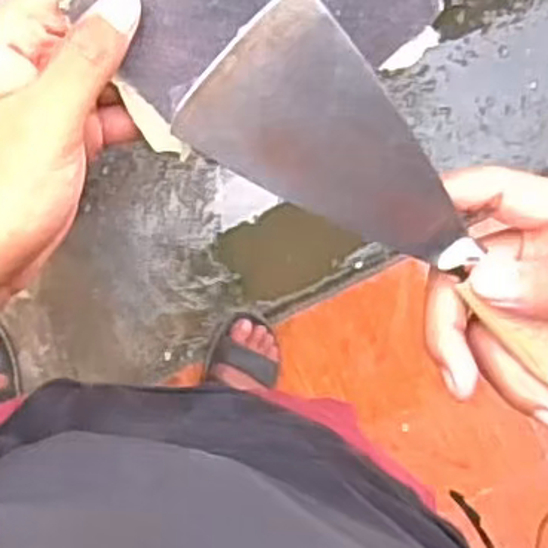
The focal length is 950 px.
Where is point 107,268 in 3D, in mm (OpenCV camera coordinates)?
(-268, -10, 1513)

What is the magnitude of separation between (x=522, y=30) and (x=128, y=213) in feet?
2.300

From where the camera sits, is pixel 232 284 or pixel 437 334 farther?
pixel 232 284

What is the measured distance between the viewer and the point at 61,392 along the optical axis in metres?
0.570

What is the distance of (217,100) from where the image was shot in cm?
34.6

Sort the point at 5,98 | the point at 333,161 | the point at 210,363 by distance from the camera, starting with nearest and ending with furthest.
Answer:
the point at 5,98
the point at 333,161
the point at 210,363

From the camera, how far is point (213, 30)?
1.170 ft

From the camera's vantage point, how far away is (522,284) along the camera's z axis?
0.354 meters

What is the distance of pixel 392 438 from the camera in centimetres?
155.4

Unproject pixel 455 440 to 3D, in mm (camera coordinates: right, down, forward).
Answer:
(287, 265, 1571)

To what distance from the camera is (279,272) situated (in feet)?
5.081

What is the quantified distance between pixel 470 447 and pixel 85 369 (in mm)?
631

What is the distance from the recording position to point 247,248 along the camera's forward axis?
5.034 feet

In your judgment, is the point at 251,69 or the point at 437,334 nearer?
the point at 251,69

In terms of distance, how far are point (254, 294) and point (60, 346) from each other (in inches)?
12.77

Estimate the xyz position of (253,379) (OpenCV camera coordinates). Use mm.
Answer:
(-34, 164, 1495)

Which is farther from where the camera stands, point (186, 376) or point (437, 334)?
point (186, 376)

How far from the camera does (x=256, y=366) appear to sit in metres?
1.499

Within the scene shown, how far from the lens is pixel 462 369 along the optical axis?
1.213 ft

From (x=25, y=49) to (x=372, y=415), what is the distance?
130.0cm

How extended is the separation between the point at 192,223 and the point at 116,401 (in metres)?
0.990

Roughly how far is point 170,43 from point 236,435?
0.748 ft

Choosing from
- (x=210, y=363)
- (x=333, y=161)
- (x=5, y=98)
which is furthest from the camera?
(x=210, y=363)
